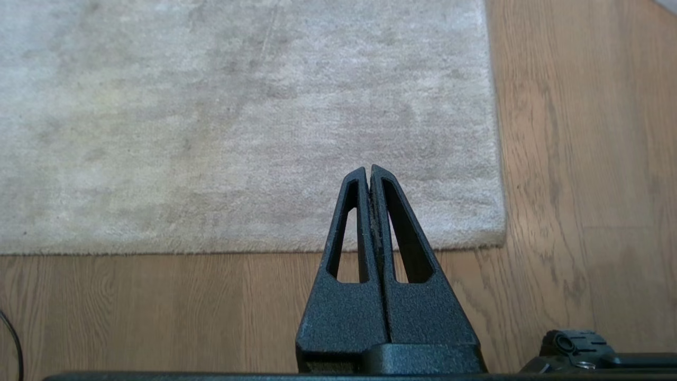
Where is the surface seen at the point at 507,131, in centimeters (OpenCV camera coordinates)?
(32.5, -12.7, 66.5)

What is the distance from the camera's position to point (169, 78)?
722mm

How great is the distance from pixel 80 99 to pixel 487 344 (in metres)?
0.943

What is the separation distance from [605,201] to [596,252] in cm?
9.6

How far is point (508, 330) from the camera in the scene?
0.602 meters

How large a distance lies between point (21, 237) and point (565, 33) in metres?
1.170

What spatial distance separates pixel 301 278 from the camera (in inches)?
25.25

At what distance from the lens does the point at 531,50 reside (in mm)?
692

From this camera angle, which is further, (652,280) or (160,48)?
(160,48)

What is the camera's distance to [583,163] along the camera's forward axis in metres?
0.644

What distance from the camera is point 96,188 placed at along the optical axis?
689mm

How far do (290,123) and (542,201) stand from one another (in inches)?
19.82

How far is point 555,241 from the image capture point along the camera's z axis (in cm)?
62.3

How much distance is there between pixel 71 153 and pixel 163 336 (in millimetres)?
421

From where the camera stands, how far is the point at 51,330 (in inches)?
25.86

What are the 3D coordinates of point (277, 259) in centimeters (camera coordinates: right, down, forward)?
(-11.6, 11.7, 65.0)

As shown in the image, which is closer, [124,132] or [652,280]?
[652,280]

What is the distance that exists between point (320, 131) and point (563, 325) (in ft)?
1.837

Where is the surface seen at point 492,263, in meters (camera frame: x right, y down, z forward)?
(0.278, 0.120, 0.624)

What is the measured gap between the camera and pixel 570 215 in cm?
62.9
